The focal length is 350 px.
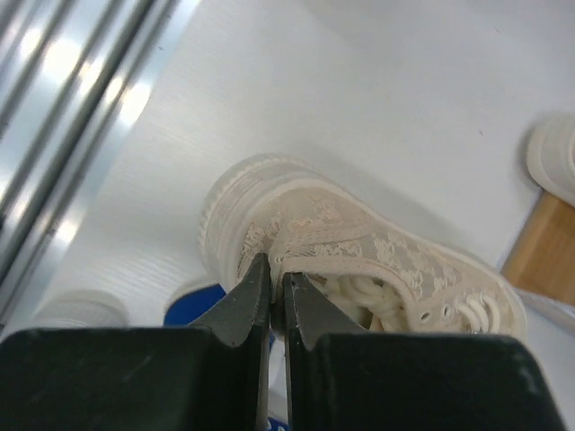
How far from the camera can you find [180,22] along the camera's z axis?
0.30 m

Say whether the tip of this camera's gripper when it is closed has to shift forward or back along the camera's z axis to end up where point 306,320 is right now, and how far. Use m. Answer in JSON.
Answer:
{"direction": "back", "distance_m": 0.066}

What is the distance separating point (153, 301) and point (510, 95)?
17.00 inches

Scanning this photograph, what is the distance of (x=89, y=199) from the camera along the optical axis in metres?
0.30

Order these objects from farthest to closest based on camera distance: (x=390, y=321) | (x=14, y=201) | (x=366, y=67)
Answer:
(x=366, y=67) > (x=14, y=201) > (x=390, y=321)

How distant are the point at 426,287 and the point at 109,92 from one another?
29.0 centimetres

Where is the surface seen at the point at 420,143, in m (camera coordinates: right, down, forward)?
(0.139, -0.078, 0.366)

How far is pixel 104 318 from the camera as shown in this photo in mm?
297

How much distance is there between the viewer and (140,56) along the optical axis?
30.0 centimetres

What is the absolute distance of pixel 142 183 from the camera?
12.16 inches

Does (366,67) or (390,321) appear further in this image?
(366,67)

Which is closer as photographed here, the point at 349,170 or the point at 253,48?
the point at 253,48

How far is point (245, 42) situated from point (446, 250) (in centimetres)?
25.1

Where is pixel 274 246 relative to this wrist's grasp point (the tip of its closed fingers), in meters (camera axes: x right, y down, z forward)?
(-0.001, -0.009, -0.009)

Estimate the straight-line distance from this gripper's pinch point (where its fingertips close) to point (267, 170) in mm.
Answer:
53

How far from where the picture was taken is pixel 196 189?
0.32 meters

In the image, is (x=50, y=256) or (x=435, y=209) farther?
(x=435, y=209)

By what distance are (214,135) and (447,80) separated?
0.25 meters

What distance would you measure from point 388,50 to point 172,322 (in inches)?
12.87

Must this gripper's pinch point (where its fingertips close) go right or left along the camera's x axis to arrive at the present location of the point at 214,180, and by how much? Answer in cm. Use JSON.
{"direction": "left", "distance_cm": 6.3}

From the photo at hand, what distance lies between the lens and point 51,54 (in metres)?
0.28

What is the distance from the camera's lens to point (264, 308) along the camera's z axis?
0.09 m

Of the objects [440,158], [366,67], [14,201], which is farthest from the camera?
[440,158]

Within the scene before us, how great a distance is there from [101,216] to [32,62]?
135 mm

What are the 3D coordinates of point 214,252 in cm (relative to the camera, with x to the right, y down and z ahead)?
(-3.6, 1.7, 17.1)

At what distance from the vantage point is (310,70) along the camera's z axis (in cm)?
33.3

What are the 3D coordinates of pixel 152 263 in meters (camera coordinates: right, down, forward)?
(-0.122, 0.041, 0.316)
